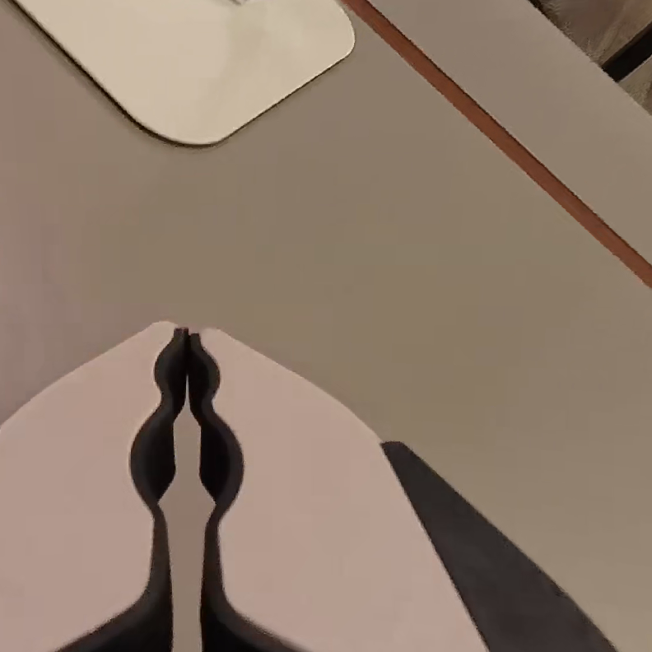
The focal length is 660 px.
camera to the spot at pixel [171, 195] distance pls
9.8 in

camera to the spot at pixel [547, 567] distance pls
10.5 in

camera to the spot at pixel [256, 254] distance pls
10.2 in

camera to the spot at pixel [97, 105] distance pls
9.8 in

